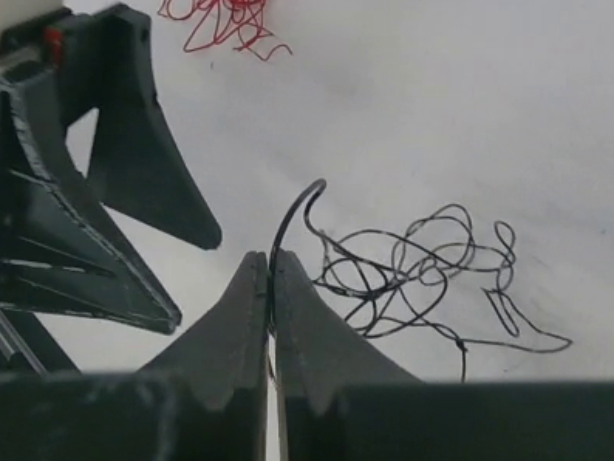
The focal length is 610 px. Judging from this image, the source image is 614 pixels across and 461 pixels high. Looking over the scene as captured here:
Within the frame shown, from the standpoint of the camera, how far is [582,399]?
3.4 cm

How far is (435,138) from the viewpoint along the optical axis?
15.70 inches

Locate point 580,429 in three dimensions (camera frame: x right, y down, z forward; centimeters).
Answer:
(1.4, 1.0, 3.3)

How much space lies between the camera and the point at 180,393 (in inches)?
1.51

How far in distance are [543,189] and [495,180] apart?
0.028m

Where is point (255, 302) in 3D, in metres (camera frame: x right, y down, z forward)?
(-0.009, 0.013, 0.109)

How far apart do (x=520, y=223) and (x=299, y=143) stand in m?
0.166

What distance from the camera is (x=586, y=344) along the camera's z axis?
1.112 feet

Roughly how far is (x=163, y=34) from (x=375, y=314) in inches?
12.59

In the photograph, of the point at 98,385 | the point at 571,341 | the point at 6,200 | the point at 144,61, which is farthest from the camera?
the point at 571,341

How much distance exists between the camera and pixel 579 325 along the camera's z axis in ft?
1.124

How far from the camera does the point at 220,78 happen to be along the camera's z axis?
0.490 metres

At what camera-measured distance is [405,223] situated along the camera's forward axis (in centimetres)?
39.7

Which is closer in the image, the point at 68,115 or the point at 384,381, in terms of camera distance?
the point at 384,381

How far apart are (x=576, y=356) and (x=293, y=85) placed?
0.872 feet

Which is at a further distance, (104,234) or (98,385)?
(104,234)

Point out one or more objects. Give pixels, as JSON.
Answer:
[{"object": "black cables", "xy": [422, 269]}]

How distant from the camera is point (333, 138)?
17.04 inches
